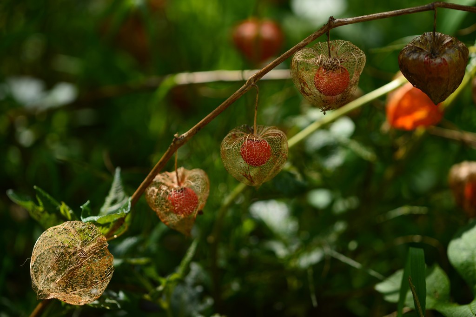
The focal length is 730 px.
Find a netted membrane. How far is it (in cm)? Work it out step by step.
Position in the image: (71, 263)
Edge pixels: (38, 298), (100, 233)
Apparent span = √((100 − 38)² + (298 − 233)²) = 90 px
Physical span ≈ 4.7 cm
Distance = focal length × physical span / apparent span = 730 × 4.7 / 90 = 38.1 cm
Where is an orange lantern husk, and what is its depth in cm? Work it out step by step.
Position in the image: (412, 109)
Edge pixels: (387, 104), (442, 115)
Apparent span = √((442 − 387)² + (115 − 104)²) = 56 px
Physical span ≈ 3.7 cm
Distance = focal length × physical span / apparent span = 730 × 3.7 / 56 = 48.2 cm
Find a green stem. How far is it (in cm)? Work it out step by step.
Position in the image: (290, 144)
Edge pixels: (210, 255), (400, 76)
Apparent span = √((400 − 210)² + (255 − 76)²) = 261 px
Physical span ≈ 17.3 cm
Distance = focal length × physical span / apparent span = 730 × 17.3 / 261 = 48.4 cm
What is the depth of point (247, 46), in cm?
68.4
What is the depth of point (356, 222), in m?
0.543
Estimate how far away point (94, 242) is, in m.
0.377
